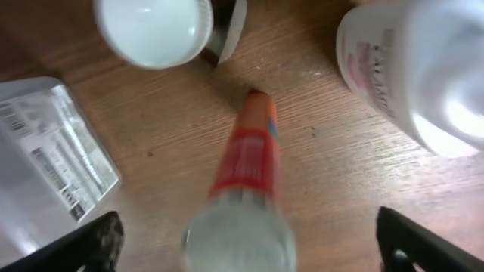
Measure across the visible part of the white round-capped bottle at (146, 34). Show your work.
True span ≈ 3.1 cm
Endpoints: (101, 34), (210, 34)
Span in pixels = 210 − 101 = 109 px
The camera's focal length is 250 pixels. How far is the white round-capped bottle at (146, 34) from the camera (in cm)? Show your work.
Distance = focal length × true span / span in pixels = 250 × 3.1 / 109 = 7.1 cm
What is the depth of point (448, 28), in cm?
7.4
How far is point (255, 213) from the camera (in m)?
0.066
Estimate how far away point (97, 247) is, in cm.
7.0
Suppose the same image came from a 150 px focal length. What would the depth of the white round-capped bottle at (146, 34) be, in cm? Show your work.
Distance = focal length × true span / span in pixels = 150 × 3.1 / 109 = 4.3 cm
